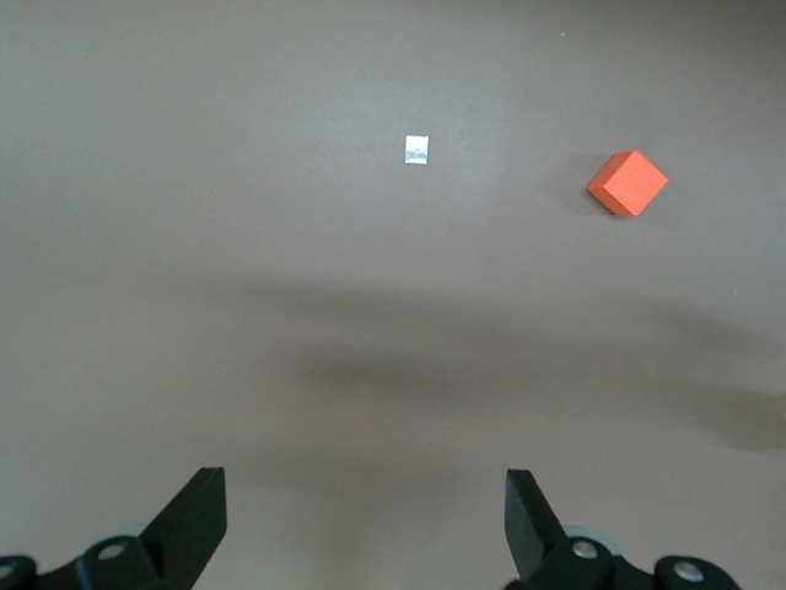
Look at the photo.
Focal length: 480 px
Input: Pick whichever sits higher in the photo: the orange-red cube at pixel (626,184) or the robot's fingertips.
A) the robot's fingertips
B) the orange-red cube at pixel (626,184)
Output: B
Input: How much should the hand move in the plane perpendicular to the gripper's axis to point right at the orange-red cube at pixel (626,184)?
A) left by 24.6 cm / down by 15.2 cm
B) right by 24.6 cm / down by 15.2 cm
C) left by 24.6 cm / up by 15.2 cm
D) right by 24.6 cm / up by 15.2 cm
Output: D
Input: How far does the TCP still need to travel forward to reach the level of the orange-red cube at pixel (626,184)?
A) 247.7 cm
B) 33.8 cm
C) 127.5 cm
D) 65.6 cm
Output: B
